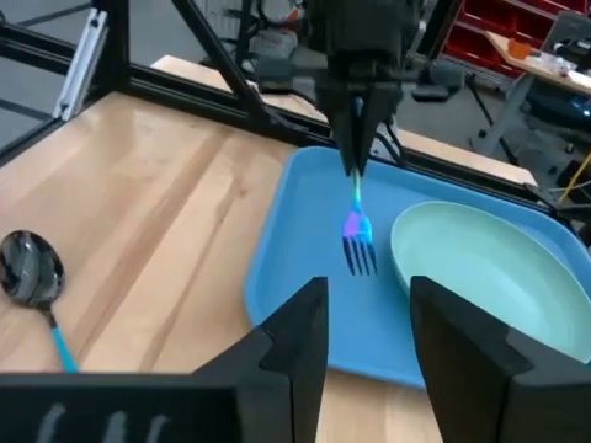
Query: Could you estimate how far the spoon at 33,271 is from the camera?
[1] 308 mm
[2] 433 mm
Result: 1
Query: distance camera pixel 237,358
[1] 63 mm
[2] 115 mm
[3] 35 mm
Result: 1
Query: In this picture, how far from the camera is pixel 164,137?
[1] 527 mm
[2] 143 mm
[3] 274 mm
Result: 1
